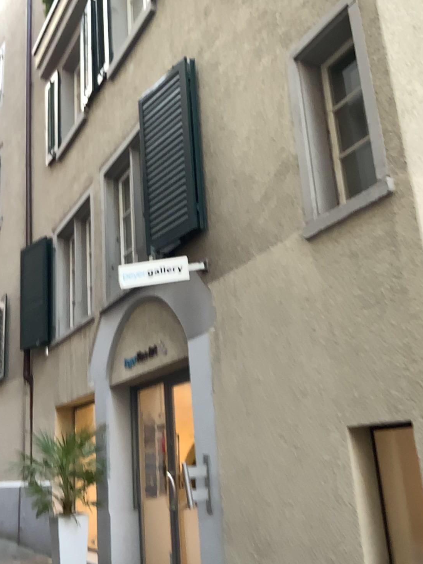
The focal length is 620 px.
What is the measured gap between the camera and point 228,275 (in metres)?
4.59

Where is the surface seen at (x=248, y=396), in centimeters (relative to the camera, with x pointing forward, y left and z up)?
(424, -25, -78)

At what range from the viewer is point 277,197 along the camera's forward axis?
13.5 feet

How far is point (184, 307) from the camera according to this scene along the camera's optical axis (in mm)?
4924

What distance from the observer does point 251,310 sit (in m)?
4.28

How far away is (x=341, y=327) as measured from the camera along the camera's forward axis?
347 centimetres

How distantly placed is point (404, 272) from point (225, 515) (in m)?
2.34

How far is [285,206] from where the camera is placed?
13.2ft

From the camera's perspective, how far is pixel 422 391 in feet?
9.60

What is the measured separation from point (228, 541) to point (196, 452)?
692mm

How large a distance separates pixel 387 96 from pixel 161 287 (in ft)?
7.86

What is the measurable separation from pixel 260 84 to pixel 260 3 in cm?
61

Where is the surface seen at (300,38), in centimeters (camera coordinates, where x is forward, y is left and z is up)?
(393, -57, 155)

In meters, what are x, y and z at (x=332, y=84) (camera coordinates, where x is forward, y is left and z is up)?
(4.18, -0.81, 1.33)

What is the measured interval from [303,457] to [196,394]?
4.45 ft

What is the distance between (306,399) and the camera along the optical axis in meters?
3.68

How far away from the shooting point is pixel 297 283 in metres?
3.85
